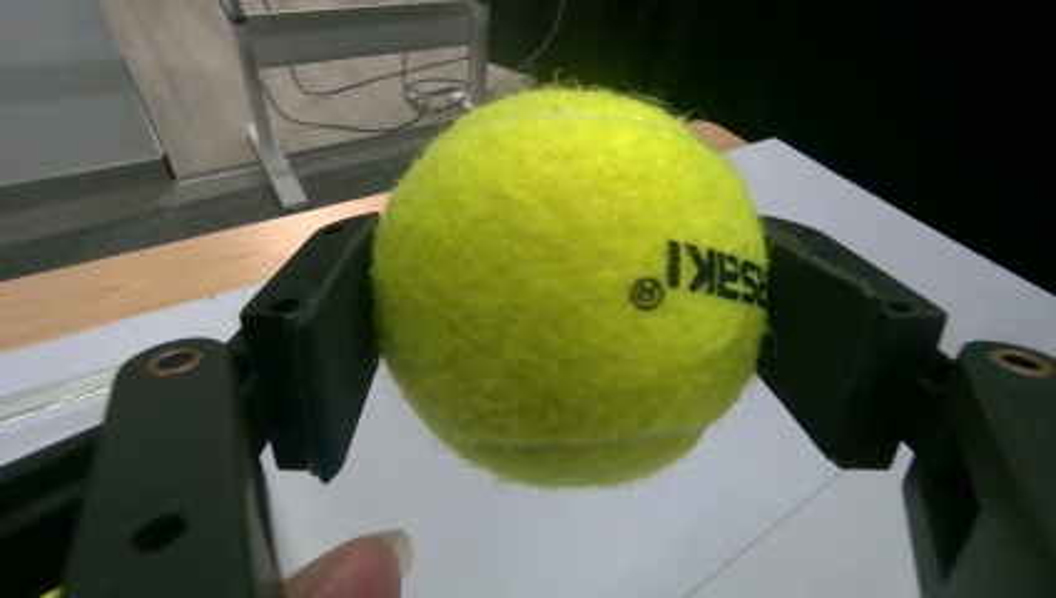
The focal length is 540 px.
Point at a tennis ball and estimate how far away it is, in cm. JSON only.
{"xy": [569, 267], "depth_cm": 7.7}
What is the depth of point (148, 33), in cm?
238.0
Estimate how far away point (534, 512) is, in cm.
27.3
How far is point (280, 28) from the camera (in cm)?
153.5
